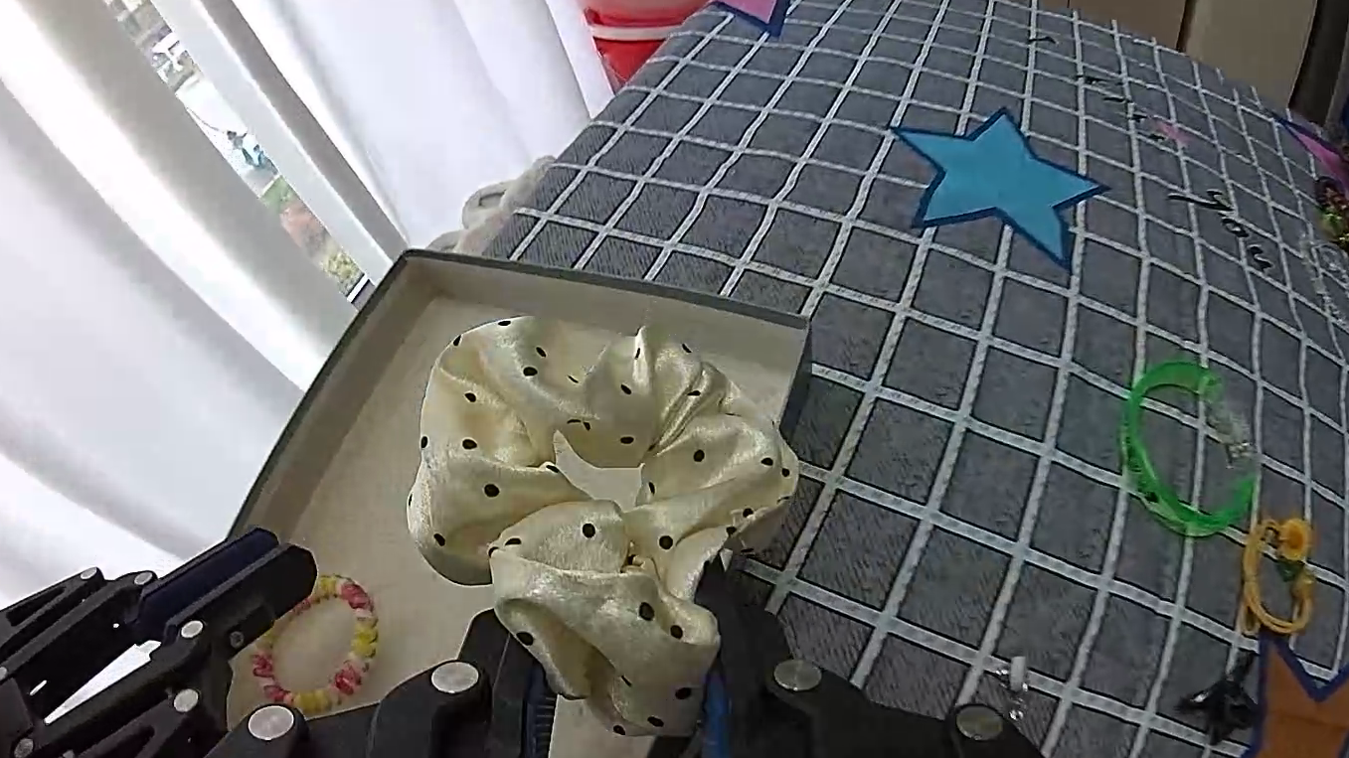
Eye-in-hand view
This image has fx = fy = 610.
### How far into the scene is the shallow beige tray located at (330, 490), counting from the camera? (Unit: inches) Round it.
around 11 in

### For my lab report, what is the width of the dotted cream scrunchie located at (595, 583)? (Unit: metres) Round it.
around 0.06 m

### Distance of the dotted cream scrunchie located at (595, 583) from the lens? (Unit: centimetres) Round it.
around 9 cm

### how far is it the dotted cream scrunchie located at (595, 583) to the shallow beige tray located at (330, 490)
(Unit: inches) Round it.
around 9 in

